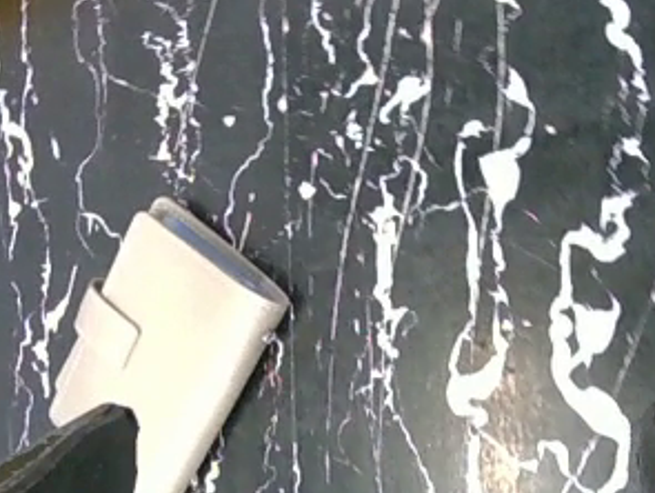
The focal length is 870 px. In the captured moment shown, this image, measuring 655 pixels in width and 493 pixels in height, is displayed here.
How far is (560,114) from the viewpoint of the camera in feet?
0.951

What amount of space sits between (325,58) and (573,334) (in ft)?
0.468

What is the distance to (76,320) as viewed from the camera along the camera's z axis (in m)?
0.378

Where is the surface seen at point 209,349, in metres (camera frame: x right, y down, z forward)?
(-0.045, 0.041, 0.342)

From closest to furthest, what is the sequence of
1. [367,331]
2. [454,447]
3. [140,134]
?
[454,447], [367,331], [140,134]

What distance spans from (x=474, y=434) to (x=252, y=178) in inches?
5.37

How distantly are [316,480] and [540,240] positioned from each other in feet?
0.419

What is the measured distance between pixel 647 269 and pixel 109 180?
239 mm

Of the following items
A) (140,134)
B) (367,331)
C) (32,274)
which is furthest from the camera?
(32,274)

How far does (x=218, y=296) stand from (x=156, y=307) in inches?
1.20

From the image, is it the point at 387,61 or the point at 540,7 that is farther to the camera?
the point at 387,61

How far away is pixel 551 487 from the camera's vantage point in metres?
0.284

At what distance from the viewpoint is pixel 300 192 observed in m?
0.345

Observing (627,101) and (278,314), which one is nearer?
(627,101)

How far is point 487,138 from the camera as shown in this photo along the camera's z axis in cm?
30.4

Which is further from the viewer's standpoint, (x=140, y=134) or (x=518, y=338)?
(x=140, y=134)

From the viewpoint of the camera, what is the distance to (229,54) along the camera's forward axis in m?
0.367

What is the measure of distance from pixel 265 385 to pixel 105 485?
0.217 m

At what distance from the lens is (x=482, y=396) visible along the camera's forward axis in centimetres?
29.9

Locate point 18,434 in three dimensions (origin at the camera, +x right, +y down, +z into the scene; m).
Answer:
(-0.149, 0.091, 0.427)

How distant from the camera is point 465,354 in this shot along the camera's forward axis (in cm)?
30.3

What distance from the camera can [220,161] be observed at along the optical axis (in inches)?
14.44

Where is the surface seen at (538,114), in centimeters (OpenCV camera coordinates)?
(7.2, -4.5, 29.4)
